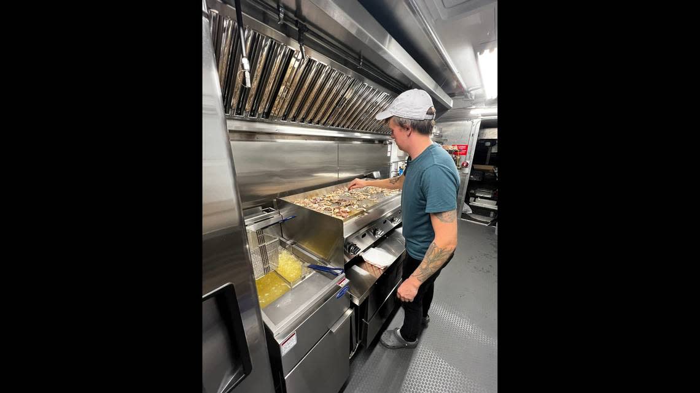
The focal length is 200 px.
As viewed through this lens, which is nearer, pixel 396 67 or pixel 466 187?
pixel 396 67

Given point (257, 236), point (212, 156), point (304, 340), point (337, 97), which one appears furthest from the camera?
point (337, 97)

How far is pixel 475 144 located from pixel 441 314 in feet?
11.4

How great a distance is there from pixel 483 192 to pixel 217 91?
5.44 meters

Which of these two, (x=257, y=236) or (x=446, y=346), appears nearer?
(x=257, y=236)

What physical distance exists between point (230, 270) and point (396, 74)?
2125 millimetres

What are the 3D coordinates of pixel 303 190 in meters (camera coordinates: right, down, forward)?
(-0.51, -0.07, 2.18)

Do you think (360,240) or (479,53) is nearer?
(360,240)

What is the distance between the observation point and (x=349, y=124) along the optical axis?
2414 mm

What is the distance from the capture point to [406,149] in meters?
1.40

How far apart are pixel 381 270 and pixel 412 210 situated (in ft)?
2.00

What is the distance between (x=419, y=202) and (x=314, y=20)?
130cm

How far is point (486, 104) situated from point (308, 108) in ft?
12.3

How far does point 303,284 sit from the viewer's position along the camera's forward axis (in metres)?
1.26

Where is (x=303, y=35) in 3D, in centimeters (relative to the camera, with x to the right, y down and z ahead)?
(-31, -105, 131)

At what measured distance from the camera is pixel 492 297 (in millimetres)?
2363

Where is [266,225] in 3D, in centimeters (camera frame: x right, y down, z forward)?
(-53, 18, 128)

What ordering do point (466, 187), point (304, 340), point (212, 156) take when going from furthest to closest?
point (466, 187) > point (304, 340) > point (212, 156)

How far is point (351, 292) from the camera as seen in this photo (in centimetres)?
146

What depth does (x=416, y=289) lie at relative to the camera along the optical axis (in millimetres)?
1252

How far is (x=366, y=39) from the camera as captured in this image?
4.40 feet

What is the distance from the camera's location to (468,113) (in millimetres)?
4055

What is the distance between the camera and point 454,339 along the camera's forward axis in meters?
1.83
